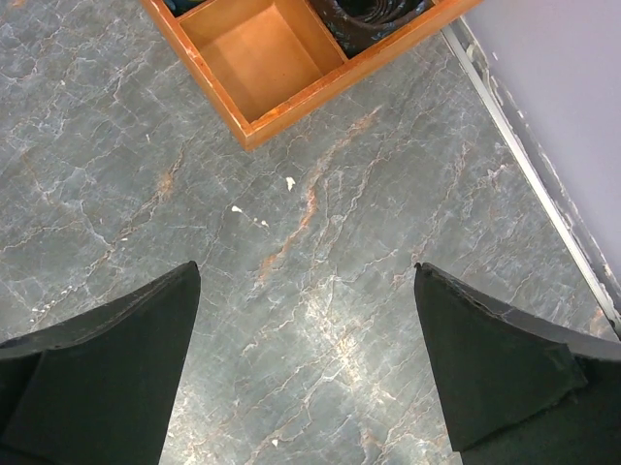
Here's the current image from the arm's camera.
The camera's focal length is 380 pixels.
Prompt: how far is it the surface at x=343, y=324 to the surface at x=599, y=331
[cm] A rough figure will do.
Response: ~24 cm

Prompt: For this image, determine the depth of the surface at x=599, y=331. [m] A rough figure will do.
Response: That's 0.34 m.

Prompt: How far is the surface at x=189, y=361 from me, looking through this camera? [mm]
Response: Looks like 286 mm.

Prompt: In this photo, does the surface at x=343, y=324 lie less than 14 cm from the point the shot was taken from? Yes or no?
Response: no

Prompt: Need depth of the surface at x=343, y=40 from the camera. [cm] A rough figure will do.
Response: Approximately 26 cm.

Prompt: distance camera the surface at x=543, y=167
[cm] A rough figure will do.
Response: The camera is 39 cm from the surface at x=543, y=167.

